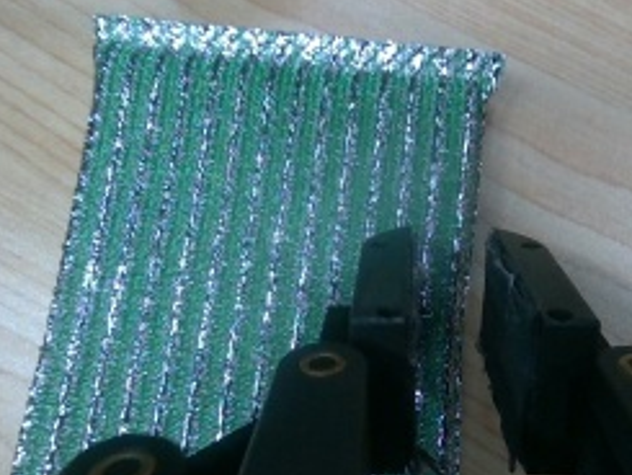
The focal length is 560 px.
Relative to the camera, point [331, 161] sits at a depth of 130 millimeters.
In camera coordinates, point [161, 197] has a depth of 133 millimeters.
The straight-line distance between point [432, 47] and point [122, 86] is 74 millimeters.
The depth of point [450, 205] is 124 millimeters.
In this image, the depth of point [432, 47] is roughly 131 millimeters.
Point [150, 107] lies at roughly 139 millimeters from the camera.
